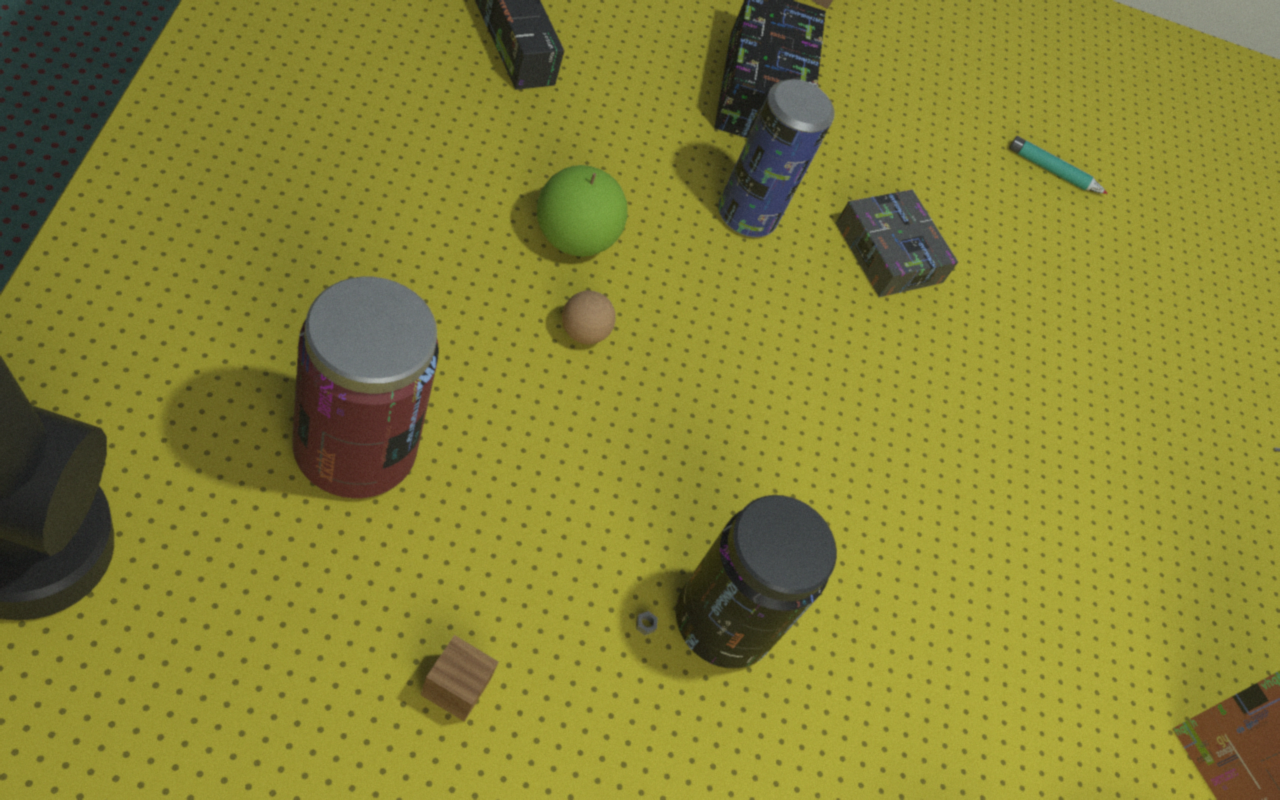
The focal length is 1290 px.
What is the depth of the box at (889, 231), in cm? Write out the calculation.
Real size ≈ 8.8 cm
Opposite edges: (869, 197), (923, 287)
Apparent size = √((923 − 869)² + (287 − 197)²) = 105 px
Depth = focal length × real size ÷ apparent size = 1290 × 8.8 ÷ 105 = 108.1 cm
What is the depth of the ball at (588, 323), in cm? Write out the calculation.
Real size ≈ 3.9 cm
Opposite edges: (588, 290), (588, 343)
Apparent size = 343 − 290 = 53 px
Depth = focal length × real size ÷ apparent size = 1290 × 3.9 ÷ 53 = 94.9 cm
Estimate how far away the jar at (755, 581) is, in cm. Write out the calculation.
Real size ≈ 6.8 cm
Opposite edges: (709, 549), (802, 614)
Apparent size = √((802 − 709)² + (614 − 549)²) = 113 px
Depth = focal length × real size ÷ apparent size = 1290 × 6.8 ÷ 113 = 77.6 cm
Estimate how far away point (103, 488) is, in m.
0.815
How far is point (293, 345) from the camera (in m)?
0.904
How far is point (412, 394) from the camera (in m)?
0.763
